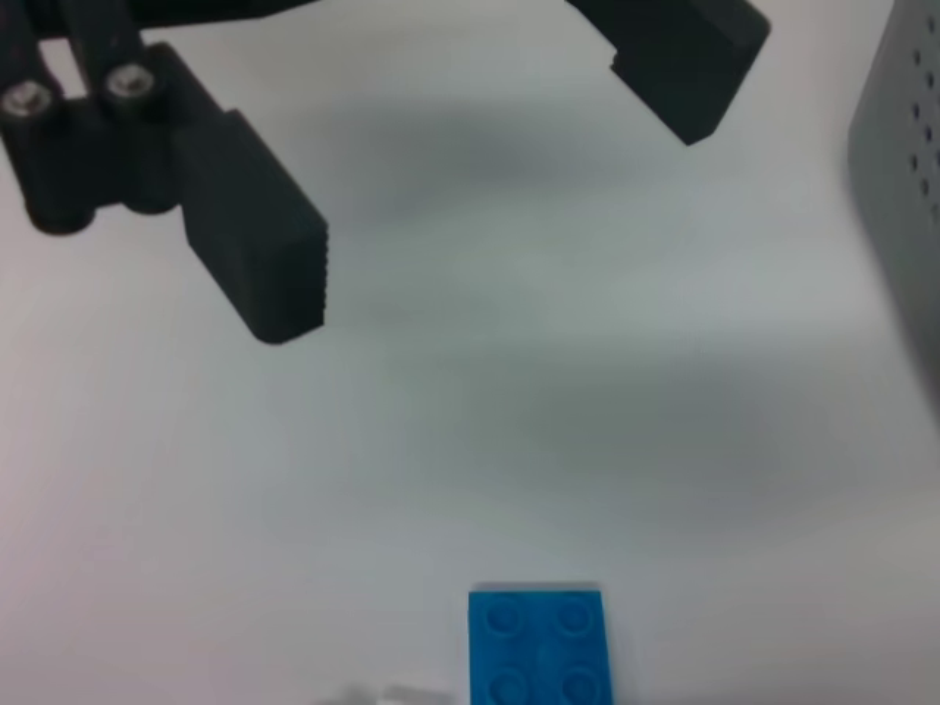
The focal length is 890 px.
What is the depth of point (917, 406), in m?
0.249
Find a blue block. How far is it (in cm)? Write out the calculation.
Position in the image: (536, 642)
Edges: (470, 648), (607, 648)
Size in the image = 607 - 470 = 137 px
Real size ~ 3.0 cm
Depth = focal length * real size / size in the image = 890 * 3.0 / 137 = 19.5 cm
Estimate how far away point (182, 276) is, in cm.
28.0
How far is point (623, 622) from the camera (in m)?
0.212
